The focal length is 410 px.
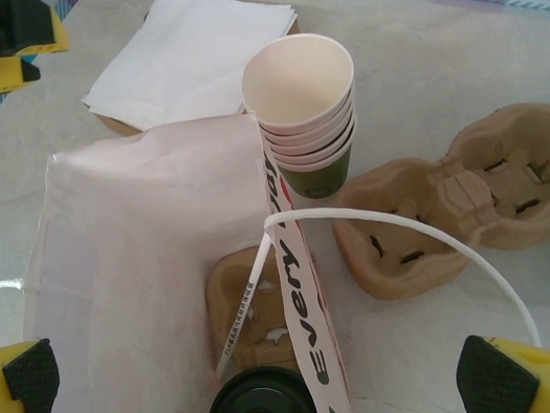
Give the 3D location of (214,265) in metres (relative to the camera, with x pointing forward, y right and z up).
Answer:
(0.412, -0.061, -0.059)

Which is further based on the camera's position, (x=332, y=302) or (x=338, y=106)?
(x=332, y=302)

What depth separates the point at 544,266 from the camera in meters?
0.391

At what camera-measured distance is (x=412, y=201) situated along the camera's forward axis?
1.260 ft

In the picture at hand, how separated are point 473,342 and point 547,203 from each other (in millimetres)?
295

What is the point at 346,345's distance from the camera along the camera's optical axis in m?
0.396

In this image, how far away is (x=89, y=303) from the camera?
8.87 inches

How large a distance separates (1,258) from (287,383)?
1.438 ft

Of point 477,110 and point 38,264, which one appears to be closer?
point 38,264

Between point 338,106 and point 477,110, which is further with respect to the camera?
point 477,110

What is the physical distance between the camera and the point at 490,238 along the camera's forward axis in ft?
1.125

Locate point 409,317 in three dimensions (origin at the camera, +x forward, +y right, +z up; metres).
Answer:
(0.396, 0.126, -0.104)

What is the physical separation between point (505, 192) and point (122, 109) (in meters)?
0.418

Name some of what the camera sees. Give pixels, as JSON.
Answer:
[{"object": "brown pulp carrier", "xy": [235, 302]}]

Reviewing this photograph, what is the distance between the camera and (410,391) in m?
0.372

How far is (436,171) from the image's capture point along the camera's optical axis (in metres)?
0.359

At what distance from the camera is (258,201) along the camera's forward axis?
28.5cm

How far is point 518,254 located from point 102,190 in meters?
0.372
